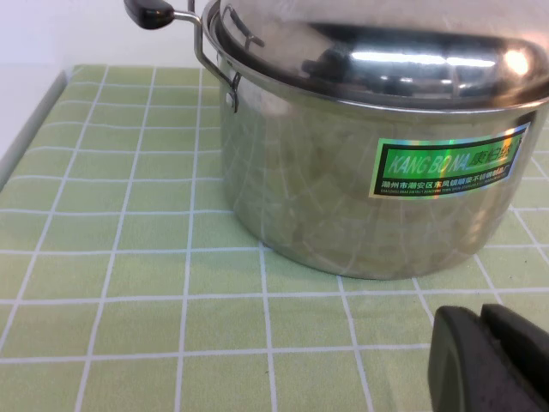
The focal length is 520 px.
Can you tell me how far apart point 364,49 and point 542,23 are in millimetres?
101

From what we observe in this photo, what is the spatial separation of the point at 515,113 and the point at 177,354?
0.223m

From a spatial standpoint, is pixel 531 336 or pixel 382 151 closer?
pixel 531 336

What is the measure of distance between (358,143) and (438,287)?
4.98 inches

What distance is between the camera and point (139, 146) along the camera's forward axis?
1.569 ft

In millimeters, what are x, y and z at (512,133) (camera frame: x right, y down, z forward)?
(129, -43, 280)

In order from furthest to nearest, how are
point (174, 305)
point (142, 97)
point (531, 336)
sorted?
1. point (142, 97)
2. point (174, 305)
3. point (531, 336)

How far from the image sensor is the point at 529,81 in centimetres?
26.4

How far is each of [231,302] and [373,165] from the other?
12.5 centimetres

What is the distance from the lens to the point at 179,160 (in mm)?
461

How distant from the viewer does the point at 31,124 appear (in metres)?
0.521

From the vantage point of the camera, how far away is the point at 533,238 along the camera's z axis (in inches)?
15.14

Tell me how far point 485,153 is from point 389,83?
2.78 inches

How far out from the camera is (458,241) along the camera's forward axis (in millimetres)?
331

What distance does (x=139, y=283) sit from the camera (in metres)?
0.342

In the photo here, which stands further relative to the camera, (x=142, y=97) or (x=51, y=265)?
(x=142, y=97)

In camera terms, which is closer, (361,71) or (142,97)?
(361,71)

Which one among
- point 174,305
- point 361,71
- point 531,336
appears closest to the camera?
point 531,336

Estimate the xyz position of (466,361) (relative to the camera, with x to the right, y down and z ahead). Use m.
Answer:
(0.032, 0.025, 0.086)

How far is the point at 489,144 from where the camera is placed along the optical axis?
277mm

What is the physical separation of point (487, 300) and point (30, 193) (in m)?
0.346

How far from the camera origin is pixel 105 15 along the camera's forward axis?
0.566m

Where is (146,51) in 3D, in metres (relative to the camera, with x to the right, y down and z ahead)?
(-0.143, -0.185, 0.594)
